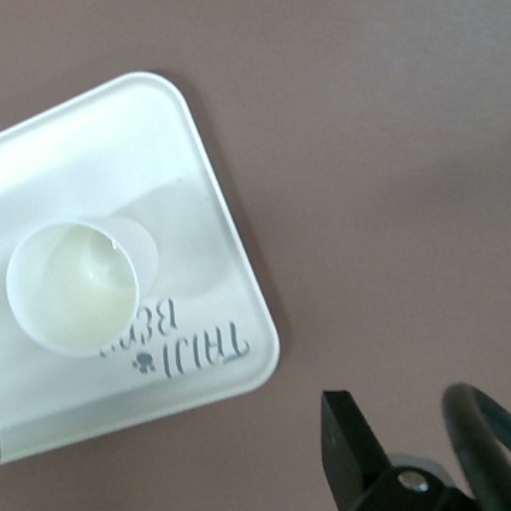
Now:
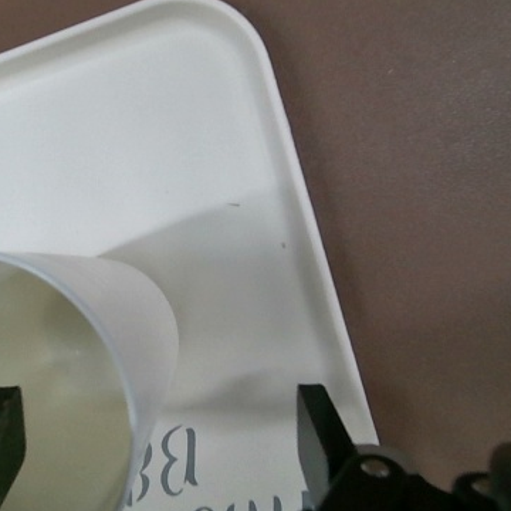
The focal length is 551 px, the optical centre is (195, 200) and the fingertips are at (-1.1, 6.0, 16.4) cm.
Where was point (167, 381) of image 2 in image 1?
[154, 275]
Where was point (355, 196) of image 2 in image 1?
[241, 169]
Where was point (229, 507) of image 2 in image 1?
[194, 336]
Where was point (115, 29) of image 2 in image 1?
[103, 93]
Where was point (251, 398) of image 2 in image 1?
[199, 280]
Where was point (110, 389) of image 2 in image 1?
[125, 284]
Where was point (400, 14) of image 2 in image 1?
[253, 72]
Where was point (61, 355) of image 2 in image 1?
[97, 269]
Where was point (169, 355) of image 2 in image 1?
[154, 262]
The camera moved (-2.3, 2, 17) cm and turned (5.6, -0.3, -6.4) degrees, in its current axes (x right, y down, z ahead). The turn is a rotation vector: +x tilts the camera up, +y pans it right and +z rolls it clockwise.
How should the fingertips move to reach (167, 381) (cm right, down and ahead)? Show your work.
Same point in image 1: (154, 275)
Lens distortion: small
With the camera's turn undone = (154, 275) rotated by (-5.6, 0.3, 6.4) degrees = (145, 326)
Shift in y = 326 - 381 = -55 px
Pixels from centre = 326 - 200 = 126 px
Depth = (focal length * move down - pixels from centre * move ahead) / shift = (551 * 2 - 126 * 17) / (-55) = (1102 - 2142) / (-55) = -1040 / (-55) = 18.9 cm
Right of the camera = (x - centre x) * depth / focal length = (167 - 195) * 18.9 / 551 = -1.0 cm
Down from the camera = (y - centre y) * depth / focal length = (381 - 200) * 18.9 / 551 = 6.2 cm
From the fingertips = (right, down, depth) - fingertips = (-1.0, 6.2, 18.9) - (-1.1, 6.0, 16.4) = (0.1, 0.2, 2.5) cm
Would the fingertips close on that exact spot? no
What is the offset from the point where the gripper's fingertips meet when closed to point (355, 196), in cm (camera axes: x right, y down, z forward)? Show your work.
Same point in image 1: (241, 169)
Lens distortion: small
With the camera's turn undone = (241, 169) rotated by (-5.6, 0.3, 6.4) degrees = (244, 228)
Shift in x = 244 - 355 = -111 px
Pixels from centre = 244 - 195 = 49 px
Depth = (focal length * move right - pixels from centre * move ahead) / shift = (551 * (-2.3) - 49 * 17) / (-111) = (-1267.3 - 833) / (-111) = -2100.3 / (-111) = 18.9 cm
Right of the camera = (x - centre x) * depth / focal length = (355 - 195) * 18.9 / 551 = 5.5 cm
Down from the camera = (y - centre y) * depth / focal length = (196 - 200) * 18.9 / 551 = -0.1 cm
From the fingertips = (right, down, depth) - fingertips = (5.5, -0.1, 18.9) - (-1.1, 6.0, 16.4) = (6.6, -6.1, 2.5) cm
Would the fingertips close on that exact spot? no
